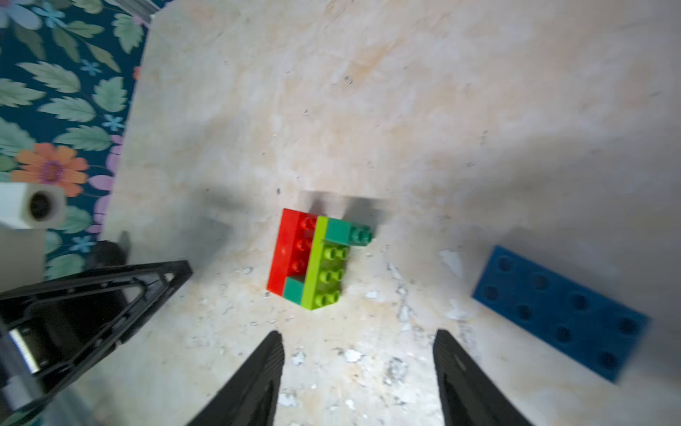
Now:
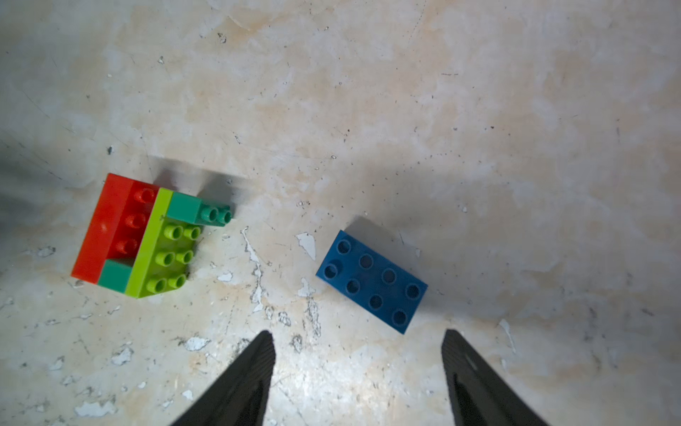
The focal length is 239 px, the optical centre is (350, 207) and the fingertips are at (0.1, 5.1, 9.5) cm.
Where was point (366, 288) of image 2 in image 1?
[544, 315]
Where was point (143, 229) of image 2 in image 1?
[308, 251]
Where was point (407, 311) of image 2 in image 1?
[618, 352]
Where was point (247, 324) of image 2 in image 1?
[397, 343]
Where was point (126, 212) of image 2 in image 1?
[296, 238]
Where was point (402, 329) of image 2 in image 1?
[611, 376]
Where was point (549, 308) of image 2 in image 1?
out of view
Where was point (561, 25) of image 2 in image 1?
out of view
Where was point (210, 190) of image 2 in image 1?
[351, 214]
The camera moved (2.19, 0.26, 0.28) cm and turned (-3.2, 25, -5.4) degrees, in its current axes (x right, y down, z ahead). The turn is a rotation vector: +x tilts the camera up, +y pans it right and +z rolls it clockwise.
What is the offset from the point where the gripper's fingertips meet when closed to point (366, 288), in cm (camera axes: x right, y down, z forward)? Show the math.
Same point in image 1: (544, 315)
Lens distortion: small
Corrected for the turn = (544, 315) rotated by (3.2, -25, 5.4) degrees = (400, 290)
Disparity in x = 400 - 366 = 34 px
Pixels from centre = 400 - 350 = 50 px
Depth = (focal length * move right - pixels from centre * move ahead) / disparity = (239 * 2.19 - 50 * 0.28) / 34 = (523.41 - 14) / 34 = 509.41 / 34 = 15.0 cm
Right of the camera ≈ 1.0 cm
Down from the camera ≈ 4.7 cm
Offset = (right, down, depth) - fingertips = (1.0, 4.7, 15.0) - (0.1, 5.1, 9.5) = (0.9, -0.4, 5.5) cm
Between the fingers? no
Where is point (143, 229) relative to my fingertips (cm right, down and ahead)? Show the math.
Same point in image 1: (308, 251)
Lens distortion: small
Corrected for the turn = (308, 251) rotated by (3.2, -25, 5.4) degrees = (180, 234)
Disparity in x = 180 - 143 = 37 px
Pixels from centre = 180 - 350 = -170 px
Depth = (focal length * move right - pixels from centre * move ahead) / disparity = (239 * 2.19 - (-170) * 0.28) / 37 = (523.41 - (-47.6)) / 37 = 571.01 / 37 = 15.4 cm
Right of the camera ≈ -13.5 cm
Down from the camera ≈ 1.4 cm
Offset = (right, down, depth) - fingertips = (-13.5, 1.4, 15.4) - (0.1, 5.1, 9.5) = (-13.6, -3.7, 5.9) cm
Between the fingers? no
